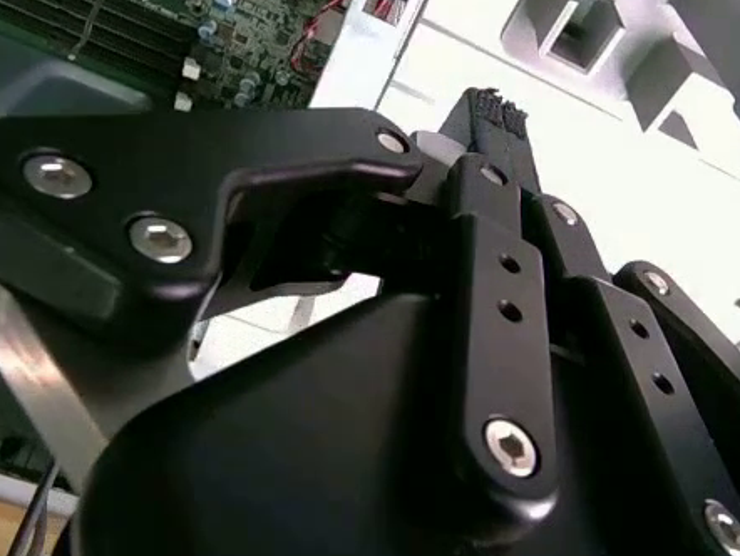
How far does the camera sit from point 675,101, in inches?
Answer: 12.0
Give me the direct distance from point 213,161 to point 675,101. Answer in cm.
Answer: 27.9
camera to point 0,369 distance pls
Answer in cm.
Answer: 8.3
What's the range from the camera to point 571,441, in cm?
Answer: 8.7
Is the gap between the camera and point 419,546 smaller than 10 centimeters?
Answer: yes
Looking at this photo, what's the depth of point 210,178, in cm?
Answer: 8.9
